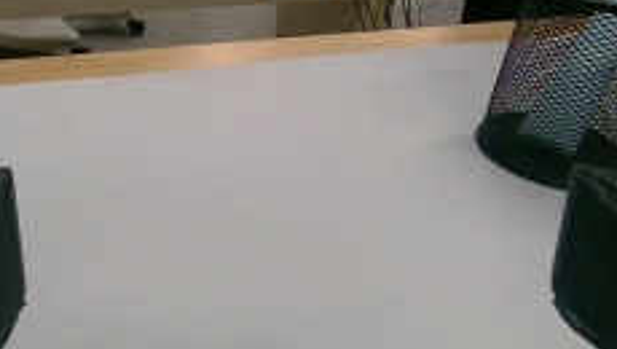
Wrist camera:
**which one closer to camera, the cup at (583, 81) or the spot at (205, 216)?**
spot at (205, 216)

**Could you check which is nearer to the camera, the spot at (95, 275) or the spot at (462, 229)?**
spot at (95, 275)

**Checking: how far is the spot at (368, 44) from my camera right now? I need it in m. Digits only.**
0.552

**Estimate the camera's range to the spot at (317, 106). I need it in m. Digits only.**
0.381

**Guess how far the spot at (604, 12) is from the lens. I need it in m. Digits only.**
0.289

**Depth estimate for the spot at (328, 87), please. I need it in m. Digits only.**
0.408

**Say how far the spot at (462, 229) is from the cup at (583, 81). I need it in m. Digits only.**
0.097

